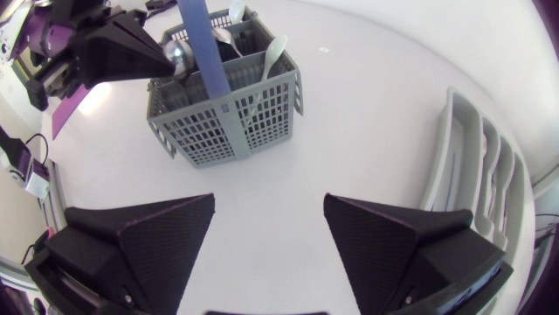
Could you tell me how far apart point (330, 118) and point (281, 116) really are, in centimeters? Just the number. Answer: 10.0
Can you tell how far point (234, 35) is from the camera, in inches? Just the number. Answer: 10.3
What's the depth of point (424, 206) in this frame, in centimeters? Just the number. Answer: 17.4
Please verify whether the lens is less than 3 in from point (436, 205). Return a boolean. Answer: False
